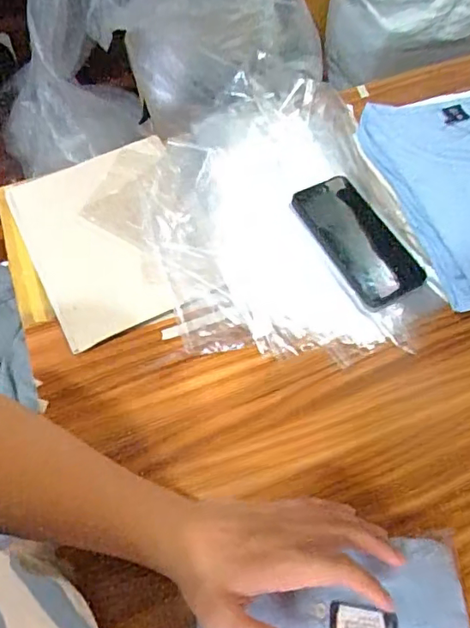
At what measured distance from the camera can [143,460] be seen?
20.13 inches

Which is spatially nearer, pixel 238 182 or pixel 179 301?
pixel 179 301

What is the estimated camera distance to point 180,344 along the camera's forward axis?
573mm

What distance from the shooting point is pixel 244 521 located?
1.438 feet

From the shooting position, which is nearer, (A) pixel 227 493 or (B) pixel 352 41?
(A) pixel 227 493

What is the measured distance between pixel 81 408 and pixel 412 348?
13.54 inches

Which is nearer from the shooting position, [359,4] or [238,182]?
[238,182]

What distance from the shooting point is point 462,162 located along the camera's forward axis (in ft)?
1.934

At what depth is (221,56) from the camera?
134.5 cm

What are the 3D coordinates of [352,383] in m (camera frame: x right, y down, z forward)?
(0.118, 0.069, 0.544)

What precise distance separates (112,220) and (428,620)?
1.645ft

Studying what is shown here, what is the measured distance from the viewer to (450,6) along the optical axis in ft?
4.088

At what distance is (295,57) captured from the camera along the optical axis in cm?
134.4

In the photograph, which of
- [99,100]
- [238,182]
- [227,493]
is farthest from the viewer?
[99,100]

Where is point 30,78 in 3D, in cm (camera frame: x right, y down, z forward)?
(-61.5, -70.7, 156.3)

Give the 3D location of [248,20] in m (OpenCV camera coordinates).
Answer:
(0.031, -0.673, 1.197)

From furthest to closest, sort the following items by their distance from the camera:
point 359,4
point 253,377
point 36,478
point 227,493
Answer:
point 359,4 > point 253,377 > point 227,493 > point 36,478

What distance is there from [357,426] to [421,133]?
338mm

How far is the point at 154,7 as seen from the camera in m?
1.214

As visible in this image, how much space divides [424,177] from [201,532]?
430 millimetres

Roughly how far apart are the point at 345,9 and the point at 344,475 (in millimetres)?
1197

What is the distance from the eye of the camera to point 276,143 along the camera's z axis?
2.205 ft

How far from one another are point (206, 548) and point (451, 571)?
0.198m
